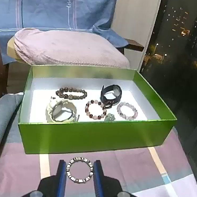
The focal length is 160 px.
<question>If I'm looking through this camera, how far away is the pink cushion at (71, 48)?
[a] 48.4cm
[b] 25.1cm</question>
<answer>a</answer>
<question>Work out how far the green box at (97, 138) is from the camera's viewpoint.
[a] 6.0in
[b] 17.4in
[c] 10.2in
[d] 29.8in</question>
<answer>c</answer>
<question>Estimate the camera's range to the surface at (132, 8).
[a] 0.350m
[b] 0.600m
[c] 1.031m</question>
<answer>c</answer>
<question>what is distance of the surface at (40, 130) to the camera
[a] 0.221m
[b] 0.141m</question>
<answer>a</answer>
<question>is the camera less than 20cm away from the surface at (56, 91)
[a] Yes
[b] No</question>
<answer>b</answer>
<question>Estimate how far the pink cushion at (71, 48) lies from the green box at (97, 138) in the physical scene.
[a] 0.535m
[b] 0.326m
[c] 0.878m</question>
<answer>b</answer>
